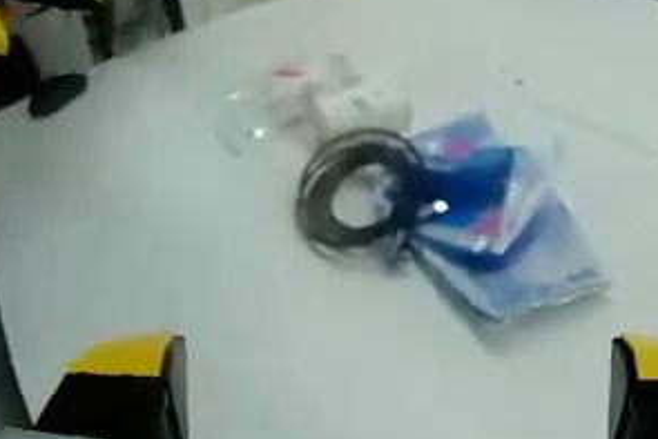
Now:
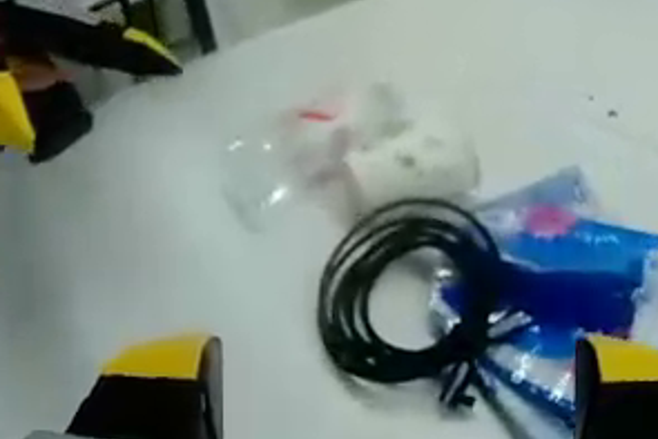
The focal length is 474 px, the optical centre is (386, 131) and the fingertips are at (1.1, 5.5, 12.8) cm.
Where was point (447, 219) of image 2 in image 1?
[388, 144]
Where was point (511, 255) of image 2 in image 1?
[432, 163]
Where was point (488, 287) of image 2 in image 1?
[415, 185]
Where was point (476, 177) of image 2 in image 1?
[409, 115]
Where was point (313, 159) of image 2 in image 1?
[287, 106]
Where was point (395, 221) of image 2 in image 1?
[351, 147]
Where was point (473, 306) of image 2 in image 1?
[405, 196]
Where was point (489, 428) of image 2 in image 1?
[419, 281]
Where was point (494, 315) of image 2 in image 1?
[420, 202]
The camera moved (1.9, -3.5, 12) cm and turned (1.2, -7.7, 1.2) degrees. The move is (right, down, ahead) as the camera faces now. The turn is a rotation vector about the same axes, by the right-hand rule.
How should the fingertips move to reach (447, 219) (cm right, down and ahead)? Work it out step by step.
Match in image 1: (388, 144)
Lens distortion: small
Corrected for the turn = (388, 144) rotated by (-1.2, 7.7, -1.2) degrees = (453, 153)
Disparity in y = 153 - 219 = -66 px
Pixels from centre = 153 - 131 = 22 px
Depth = (focal length · move down - pixels from centre · move ahead) / disparity = (474 · (-3.5) - 22 · 12) / (-66) = (-1659 - 264) / (-66) = -1923 / (-66) = 29.1 cm
Right of the camera = (x - centre x) · depth / focal length = (447 - 386) · 29.1 / 474 = 3.7 cm
Down from the camera = (y - centre y) · depth / focal length = (219 - 131) · 29.1 / 474 = 5.4 cm
From the fingertips = (right, down, depth) - fingertips = (3.7, 5.4, 29.1) - (1.1, 5.5, 12.8) = (2.6, -0.1, 16.3) cm
Between the fingers? no
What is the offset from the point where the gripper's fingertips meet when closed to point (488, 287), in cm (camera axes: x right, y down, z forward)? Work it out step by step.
Match in image 1: (415, 185)
Lens distortion: too large to triangulate
Estimated depth ≈ 23.7 cm
Right of the camera ≈ 5.4 cm
Down from the camera ≈ 8.3 cm
From the fingertips = (right, down, depth) - fingertips = (5.4, 8.3, 23.7) - (1.1, 5.5, 12.8) = (4.3, 2.8, 10.9) cm
Between the fingers? no
